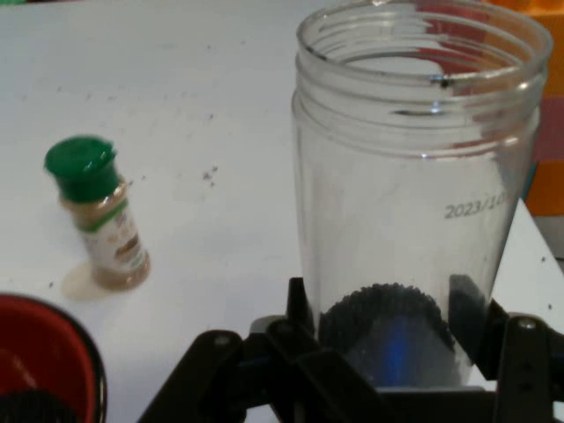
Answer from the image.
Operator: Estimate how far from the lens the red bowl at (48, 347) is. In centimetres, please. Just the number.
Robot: 27.5
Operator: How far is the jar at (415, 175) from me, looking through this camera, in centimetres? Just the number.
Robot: 11.4
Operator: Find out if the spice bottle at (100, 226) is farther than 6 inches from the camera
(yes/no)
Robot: Yes.
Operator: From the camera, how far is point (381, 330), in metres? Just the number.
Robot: 0.143
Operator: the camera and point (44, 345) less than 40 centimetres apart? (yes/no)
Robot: Yes.
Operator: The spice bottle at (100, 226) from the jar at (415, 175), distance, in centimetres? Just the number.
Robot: 24.2
